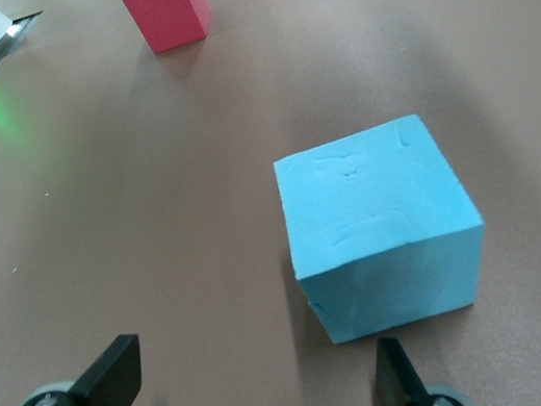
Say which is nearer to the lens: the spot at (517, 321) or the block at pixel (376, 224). The block at pixel (376, 224)
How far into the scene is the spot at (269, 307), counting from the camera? 20cm
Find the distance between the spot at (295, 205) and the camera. 15cm
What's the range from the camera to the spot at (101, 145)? 34cm
